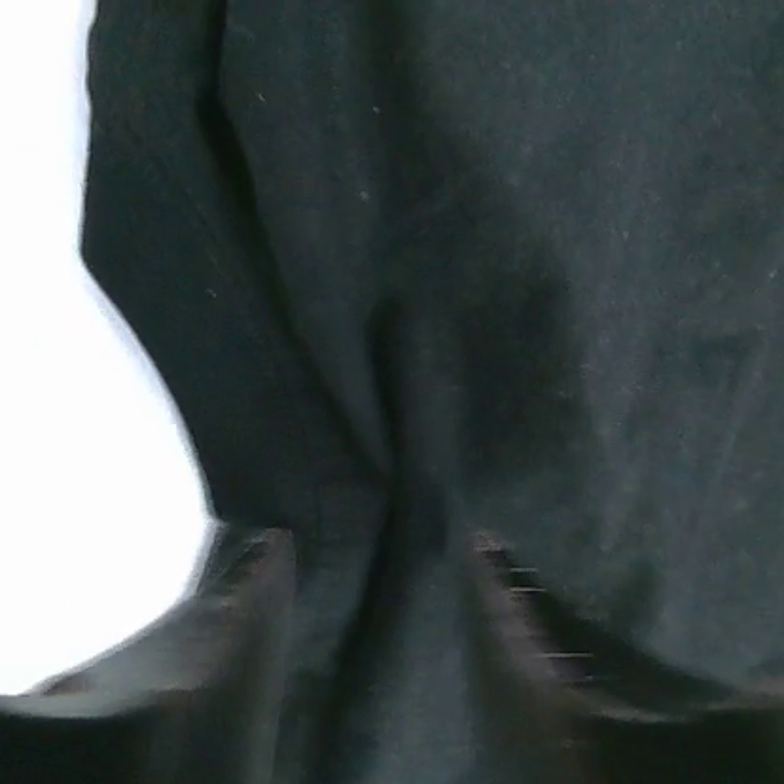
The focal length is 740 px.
Compute the distance from the fingertips to the black cloth seen at <593, 283>. Use m. Answer: 0.075
